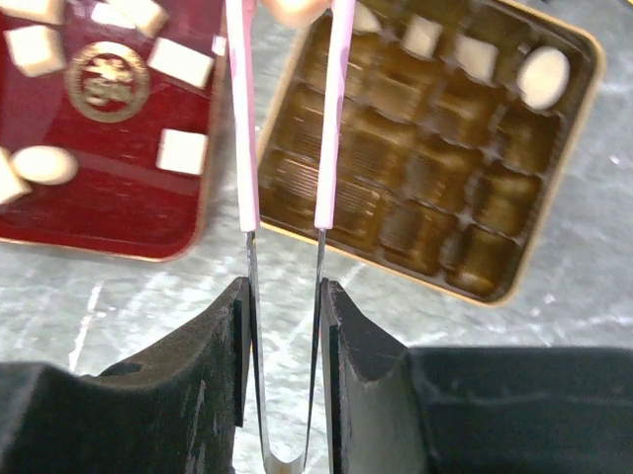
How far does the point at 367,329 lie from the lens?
0.10m

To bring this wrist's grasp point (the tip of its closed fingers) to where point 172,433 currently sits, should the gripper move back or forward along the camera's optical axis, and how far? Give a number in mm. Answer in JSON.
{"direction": "back", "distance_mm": 93}

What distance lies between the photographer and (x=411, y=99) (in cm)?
29.3

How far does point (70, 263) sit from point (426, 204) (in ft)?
0.85

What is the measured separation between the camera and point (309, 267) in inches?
12.54

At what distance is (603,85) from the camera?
0.33m

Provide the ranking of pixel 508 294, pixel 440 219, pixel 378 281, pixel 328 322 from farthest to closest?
pixel 378 281
pixel 440 219
pixel 508 294
pixel 328 322

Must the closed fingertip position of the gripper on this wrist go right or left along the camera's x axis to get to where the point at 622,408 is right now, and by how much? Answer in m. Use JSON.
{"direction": "right", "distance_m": 0.032}

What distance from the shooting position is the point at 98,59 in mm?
295

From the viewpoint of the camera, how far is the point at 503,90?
0.27 metres

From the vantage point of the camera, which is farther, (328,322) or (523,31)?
(523,31)

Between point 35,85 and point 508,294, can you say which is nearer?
point 508,294

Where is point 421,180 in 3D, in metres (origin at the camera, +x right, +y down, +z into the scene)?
(0.074, -0.040, 0.305)

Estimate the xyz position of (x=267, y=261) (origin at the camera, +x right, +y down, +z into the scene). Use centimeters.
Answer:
(-3.6, 1.8, 31.6)

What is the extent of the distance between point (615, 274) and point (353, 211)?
0.698ft

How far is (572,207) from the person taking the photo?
330 millimetres

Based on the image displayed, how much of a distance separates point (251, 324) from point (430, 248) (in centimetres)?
18.6

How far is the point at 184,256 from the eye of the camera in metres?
0.31

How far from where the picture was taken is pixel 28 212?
299mm

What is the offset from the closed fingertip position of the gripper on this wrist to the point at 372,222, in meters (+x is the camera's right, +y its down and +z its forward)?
(0.049, -0.028, 0.157)

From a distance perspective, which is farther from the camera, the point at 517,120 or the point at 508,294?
the point at 517,120

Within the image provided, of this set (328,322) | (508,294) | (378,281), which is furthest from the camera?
(378,281)

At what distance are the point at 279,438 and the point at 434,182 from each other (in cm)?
22.4

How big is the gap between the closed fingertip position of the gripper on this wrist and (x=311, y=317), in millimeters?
177

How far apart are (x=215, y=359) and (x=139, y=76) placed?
277 mm

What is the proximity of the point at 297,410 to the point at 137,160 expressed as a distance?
0.718 feet

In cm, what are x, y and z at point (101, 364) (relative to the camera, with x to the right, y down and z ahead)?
(-15.9, 9.5, 31.3)
